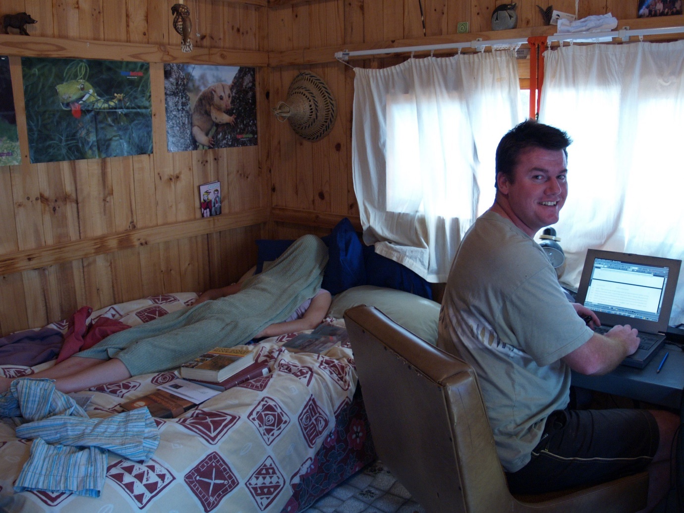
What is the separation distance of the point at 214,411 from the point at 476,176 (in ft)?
5.20

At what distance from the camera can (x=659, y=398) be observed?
5.84 feet

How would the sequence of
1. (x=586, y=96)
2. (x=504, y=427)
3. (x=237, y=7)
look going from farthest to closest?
1. (x=237, y=7)
2. (x=586, y=96)
3. (x=504, y=427)

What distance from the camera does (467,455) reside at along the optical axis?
4.36 ft

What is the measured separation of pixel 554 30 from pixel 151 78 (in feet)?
6.37

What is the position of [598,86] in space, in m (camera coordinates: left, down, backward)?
(-1.03, -0.68, -2.47)

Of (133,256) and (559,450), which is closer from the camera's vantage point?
(559,450)

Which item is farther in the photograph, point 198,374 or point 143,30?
point 143,30

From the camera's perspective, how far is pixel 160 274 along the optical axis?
3359mm

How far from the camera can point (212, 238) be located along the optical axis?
143 inches

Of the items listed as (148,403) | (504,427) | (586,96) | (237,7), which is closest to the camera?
(504,427)

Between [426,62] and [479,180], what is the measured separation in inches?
24.6

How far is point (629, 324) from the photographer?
6.82 ft

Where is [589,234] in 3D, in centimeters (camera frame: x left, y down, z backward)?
(-104, -9, -258)

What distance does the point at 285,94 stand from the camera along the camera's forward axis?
371cm

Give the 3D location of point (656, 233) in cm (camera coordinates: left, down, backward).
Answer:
(-125, -9, -243)

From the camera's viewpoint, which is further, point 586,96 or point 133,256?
point 133,256

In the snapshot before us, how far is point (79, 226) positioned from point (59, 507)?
5.56 feet

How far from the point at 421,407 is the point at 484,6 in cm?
210

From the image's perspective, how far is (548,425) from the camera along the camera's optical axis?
5.51ft

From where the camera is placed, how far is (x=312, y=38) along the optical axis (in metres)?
3.49

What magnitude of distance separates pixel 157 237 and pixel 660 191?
240 cm

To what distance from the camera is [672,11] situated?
2.37 meters
